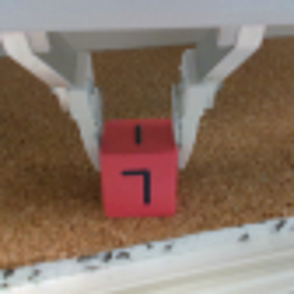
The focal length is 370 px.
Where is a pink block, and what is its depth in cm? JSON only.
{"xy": [141, 166], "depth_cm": 16.8}
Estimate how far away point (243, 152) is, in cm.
22.3
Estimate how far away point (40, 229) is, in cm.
16.7
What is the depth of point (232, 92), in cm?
30.0
